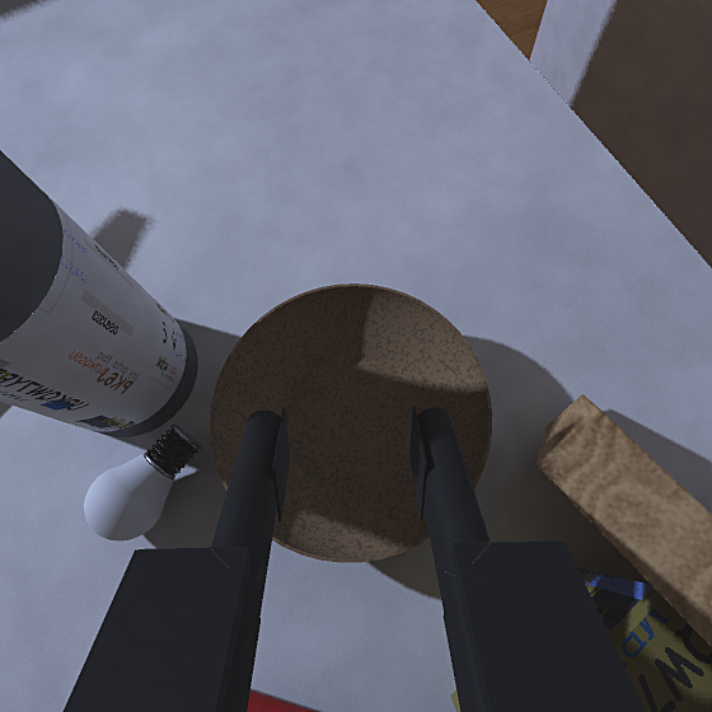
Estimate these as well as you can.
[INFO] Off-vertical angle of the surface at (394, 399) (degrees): 90
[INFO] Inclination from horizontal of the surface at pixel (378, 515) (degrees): 36
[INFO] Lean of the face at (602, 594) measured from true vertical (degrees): 0
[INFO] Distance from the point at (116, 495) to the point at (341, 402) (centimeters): 9.8
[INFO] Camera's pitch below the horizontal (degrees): 71
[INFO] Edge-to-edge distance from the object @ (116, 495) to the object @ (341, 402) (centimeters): 1.2
